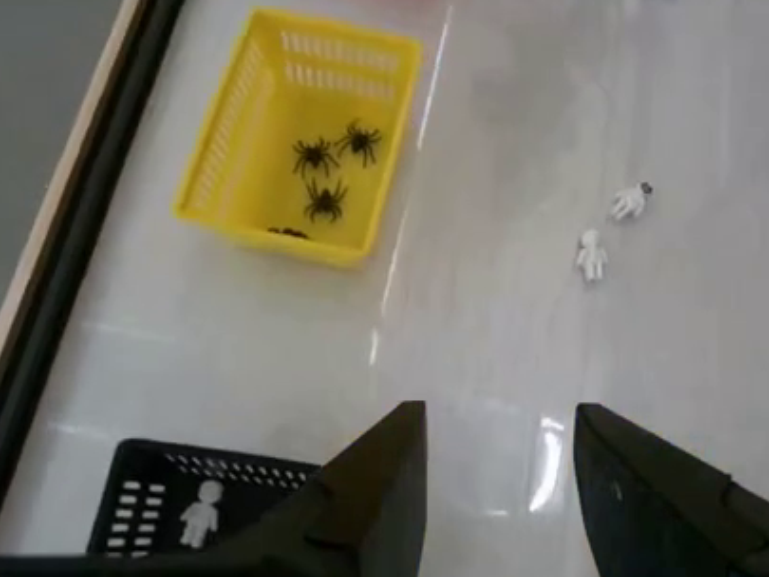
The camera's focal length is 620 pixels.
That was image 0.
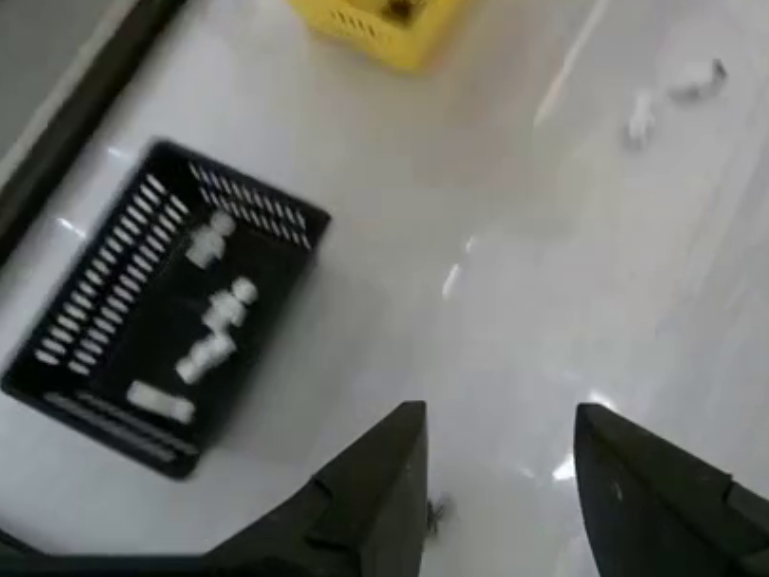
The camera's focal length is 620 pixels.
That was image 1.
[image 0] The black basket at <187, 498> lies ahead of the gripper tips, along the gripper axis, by 18.7 centimeters.
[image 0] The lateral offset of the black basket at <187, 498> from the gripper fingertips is 15.5 centimeters to the left.
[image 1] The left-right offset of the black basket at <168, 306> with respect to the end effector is 17.7 centimeters to the left.
